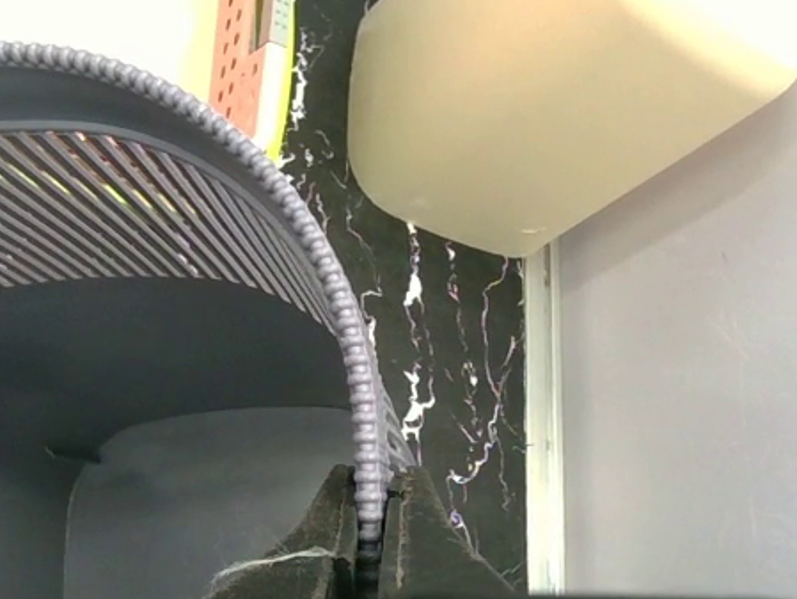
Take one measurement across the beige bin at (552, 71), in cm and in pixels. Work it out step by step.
True span: about 28.6 cm
Opposite edges: (350, 106), (758, 106)
Span in the image = 758 - 350 = 408 px
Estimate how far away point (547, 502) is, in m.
0.65
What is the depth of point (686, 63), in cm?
43.1
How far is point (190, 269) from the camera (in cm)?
20.7
